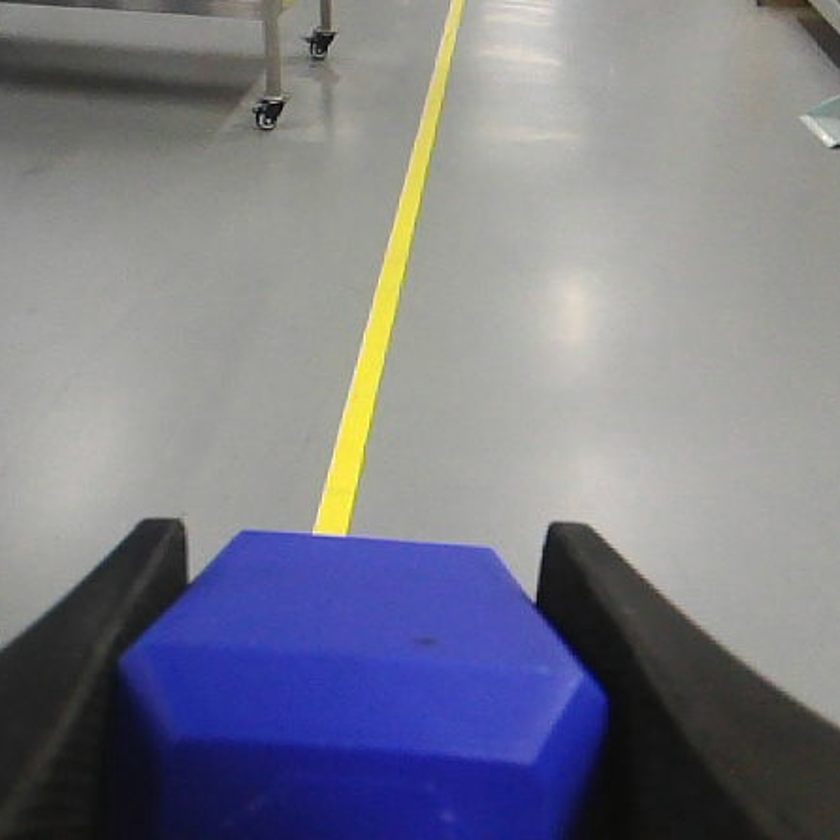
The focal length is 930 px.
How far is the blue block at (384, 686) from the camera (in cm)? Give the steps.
Actual span ≈ 4.7 cm
Endpoints: (119, 686), (597, 686)
Apparent span = 597 − 119 = 478 px
Distance from the camera = focal length × actual span ÷ apparent span = 930 × 4.7 ÷ 478 = 9.1 cm
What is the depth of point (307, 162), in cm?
271.4
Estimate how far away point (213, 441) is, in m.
1.697
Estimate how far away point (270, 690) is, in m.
0.091
